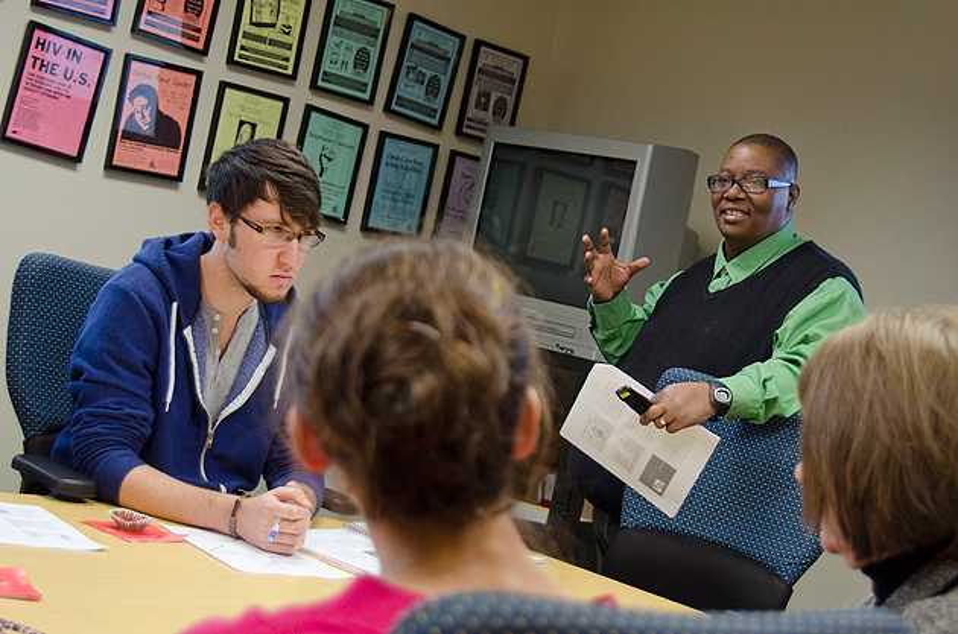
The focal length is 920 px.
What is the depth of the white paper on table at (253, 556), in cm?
139.5
